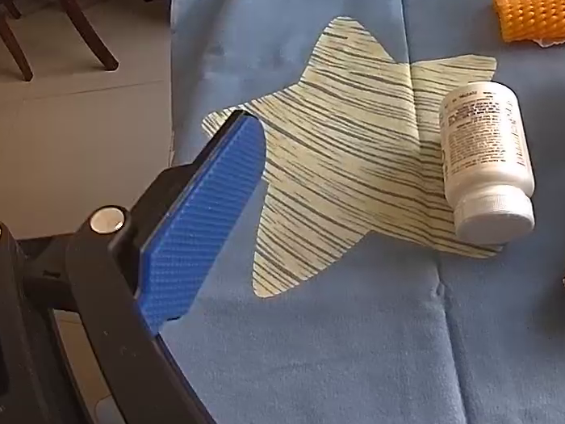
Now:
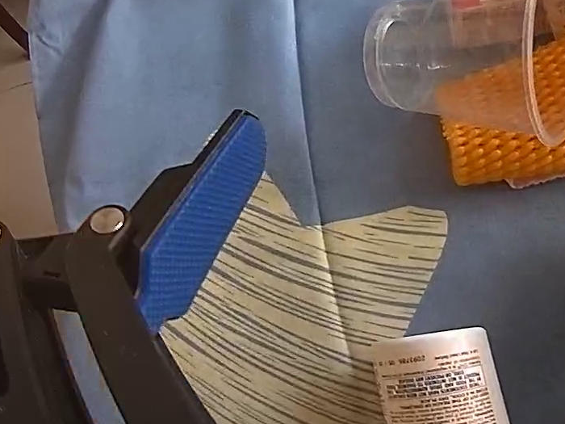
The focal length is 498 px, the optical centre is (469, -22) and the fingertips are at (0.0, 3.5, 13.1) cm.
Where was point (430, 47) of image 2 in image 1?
out of view
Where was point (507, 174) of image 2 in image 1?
[537, 35]
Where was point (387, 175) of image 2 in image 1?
[458, 39]
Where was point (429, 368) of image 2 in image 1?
[478, 98]
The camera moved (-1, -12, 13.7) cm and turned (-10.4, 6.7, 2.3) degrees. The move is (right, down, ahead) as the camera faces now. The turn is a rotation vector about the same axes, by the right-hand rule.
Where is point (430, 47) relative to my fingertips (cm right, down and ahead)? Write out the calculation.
Match in image 1: out of view, so can't triangulate
Depth ≈ 20.0 cm
Right of the camera = (x - centre x) * depth / focal length = (430 - 469) * 20.0 / 498 = -1.6 cm
Down from the camera = (y - centre y) * depth / focal length = (47 - (-22)) * 20.0 / 498 = 2.8 cm
From the fingertips = (right, down, depth) - fingertips = (-1.6, 2.8, 20.0) - (0.0, 3.5, 13.1) = (-1.6, -0.7, 6.9) cm
Is that point where the fingertips would close? no
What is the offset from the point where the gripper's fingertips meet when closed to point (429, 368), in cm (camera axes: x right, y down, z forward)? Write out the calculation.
Match in image 1: (478, 98)
Lens distortion: too large to triangulate
Depth ≈ 13.5 cm
Right of the camera ≈ -1.4 cm
Down from the camera ≈ 13.7 cm
From the fingertips = (right, down, depth) - fingertips = (-1.4, 13.7, 13.5) - (0.0, 3.5, 13.1) = (-1.4, 10.2, 0.4) cm
Is that point where the fingertips would close? no
